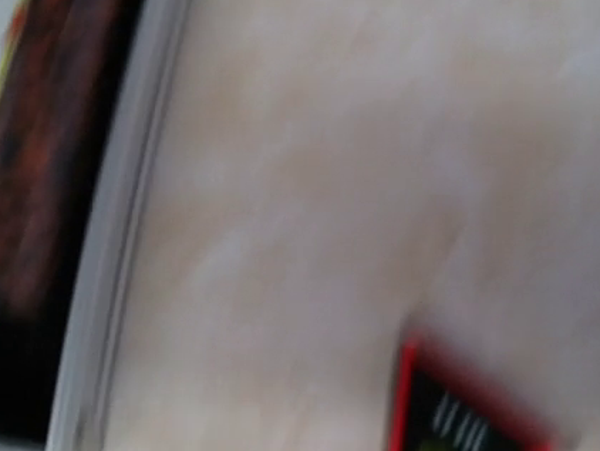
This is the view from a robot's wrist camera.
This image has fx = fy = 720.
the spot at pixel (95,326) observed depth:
233 mm
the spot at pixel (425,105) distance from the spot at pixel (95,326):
137 mm
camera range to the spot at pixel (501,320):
232 mm
